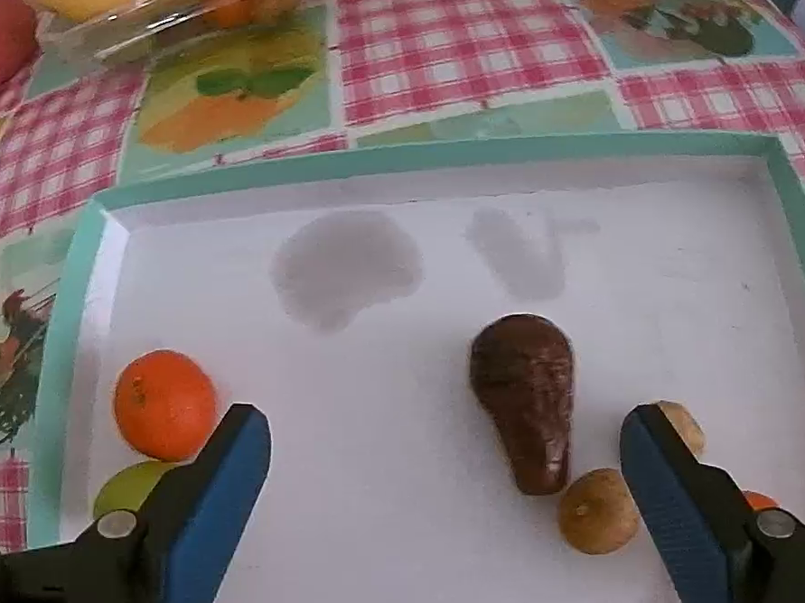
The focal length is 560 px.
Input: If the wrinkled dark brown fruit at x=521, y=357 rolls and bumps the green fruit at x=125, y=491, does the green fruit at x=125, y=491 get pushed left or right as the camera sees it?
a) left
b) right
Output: a)
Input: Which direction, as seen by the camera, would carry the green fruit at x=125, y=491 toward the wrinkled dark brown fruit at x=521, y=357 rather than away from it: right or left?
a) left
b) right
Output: b)
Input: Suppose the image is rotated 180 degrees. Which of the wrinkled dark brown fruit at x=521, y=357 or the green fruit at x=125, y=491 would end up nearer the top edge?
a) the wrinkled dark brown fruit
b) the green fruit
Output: b)
